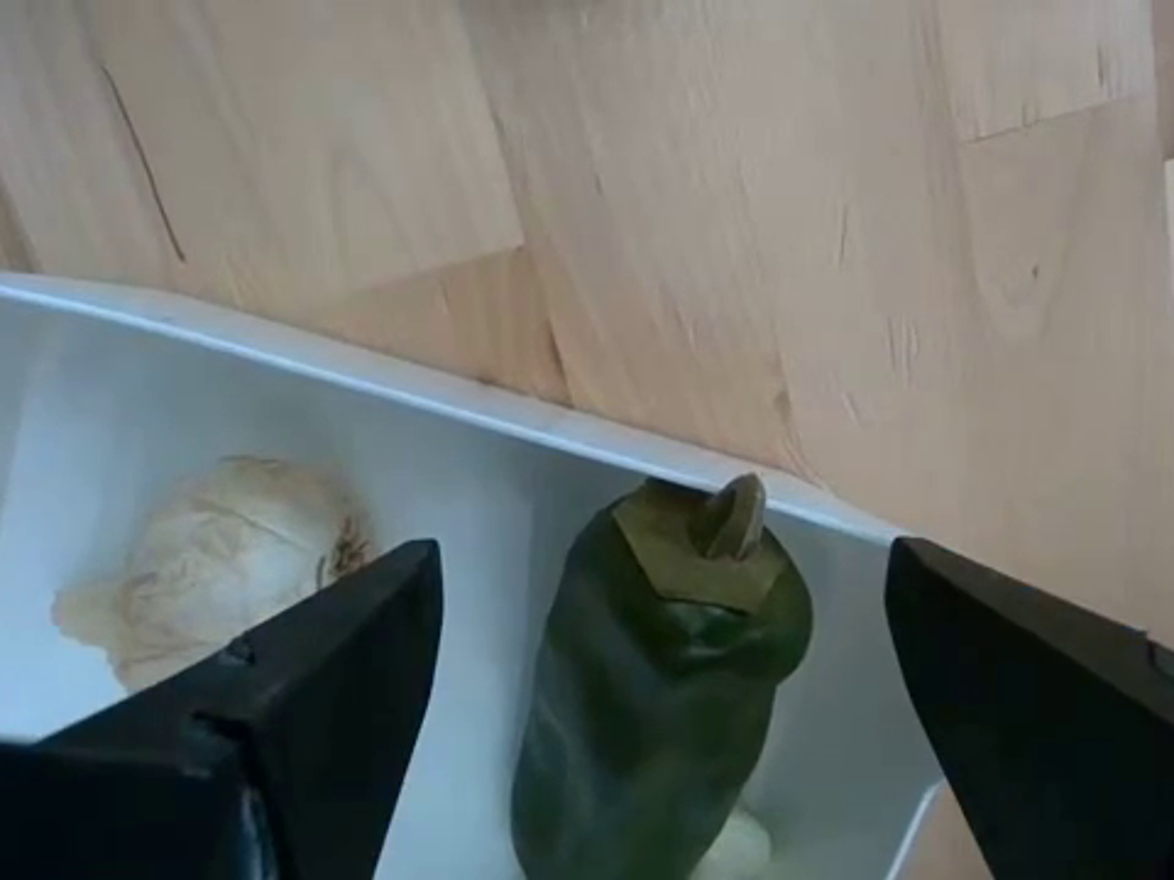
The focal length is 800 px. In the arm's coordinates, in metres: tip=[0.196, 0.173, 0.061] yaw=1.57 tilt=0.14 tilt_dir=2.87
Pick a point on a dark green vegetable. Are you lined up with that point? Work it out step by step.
Dark green vegetable: pixel (681, 622)
Spot straight below the gripper: (677, 560)
Offset right in the image ≈ 0.001 m
Offset up in the image ≈ -0.009 m
Image right, in the arm's axes = (cos(yaw), sin(yaw)) = (cos(1.57), sin(1.57)) = (0.001, 1.000)
Image up, in the arm's axes = (-sin(yaw), cos(yaw)) = (-1.000, 0.001)
Move = offset right × image right + offset up × image up = 0.001 × (0.001, 1.000) + (-0.009) × (-1.000, 0.001) = (0.009, 0.001) m
Goal = tip + move = (0.196, 0.173) + (0.009, 0.001) = (0.205, 0.174) m
Distance to move = √(0.009² + 0.001²) = 0.009 m
Lined up (within 0.02 m)? 0.009 < 0.02, so yes
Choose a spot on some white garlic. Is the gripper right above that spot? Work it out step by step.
White garlic: pixel (250, 541)
Spot straight below the gripper: (677, 560)
Offset right in the image ≈ -0.066 m
Offset up in the image ≈ -0.001 m
Image right, in the arm's axes = (cos(yaw), sin(yaw)) = (cos(1.57), sin(1.57)) = (0.001, 1.000)
Image up, in the arm's axes = (-sin(yaw), cos(yaw)) = (-1.000, 0.001)
Move = offset right × image right + offset up × image up = -0.066 × (0.001, 1.000) + (-0.001) × (-1.000, 0.001) = (0.001, -0.066) m
Goal = tip + move = (0.196, 0.173) + (0.001, -0.066) = (0.197, 0.107) m
Distance to move = √(0.001² + (-0.066)²) = 0.066 m
Lined up (within 0.02 m)? 0.066 ≥ 0.02, so no
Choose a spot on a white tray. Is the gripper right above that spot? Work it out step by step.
White tray: pixel (33, 394)
Spot straight below the gripper: (677, 560)
Offset right in the image ≈ -0.126 m
Offset up in the image ≈ 0.015 m
Image right, in the arm's axes = (cos(yaw), sin(yaw)) = (cos(1.57), sin(1.57)) = (0.001, 1.000)
Image up, in the arm's axes = (-sin(yaw), cos(yaw)) = (-1.000, 0.001)
Move = offset right × image right + offset up × image up = -0.126 × (0.001, 1.000) + 0.015 × (-1.000, 0.001) = (-0.015, -0.126) m
Goal = tip + move = (0.196, 0.173) + (-0.015, -0.126) = (0.181, 0.047) m
Distance to move = √((-0.015)² + (-0.126)²) = 0.127 m
Lined up (within 0.02 m)? 0.127 ≥ 0.02, so no
